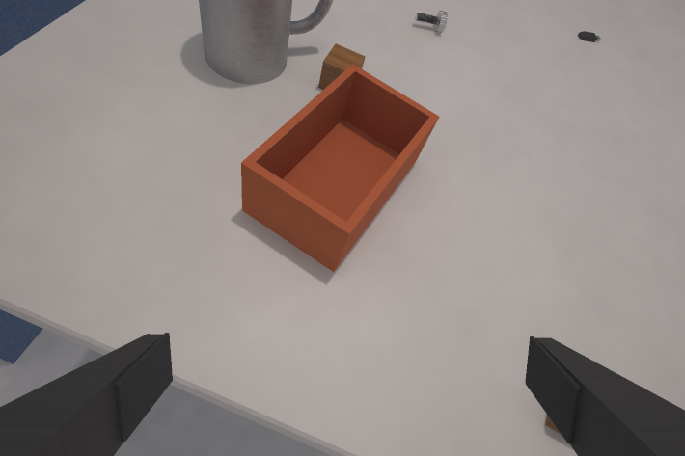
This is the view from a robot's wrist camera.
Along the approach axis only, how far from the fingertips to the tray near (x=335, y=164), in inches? 8 inches
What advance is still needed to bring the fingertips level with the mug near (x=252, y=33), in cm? 21 centimetres
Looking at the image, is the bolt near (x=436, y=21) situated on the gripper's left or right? right
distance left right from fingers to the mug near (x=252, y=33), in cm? left by 7 centimetres
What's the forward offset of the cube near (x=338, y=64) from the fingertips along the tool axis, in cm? 24 centimetres
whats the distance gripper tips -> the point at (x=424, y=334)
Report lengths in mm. 147 millimetres
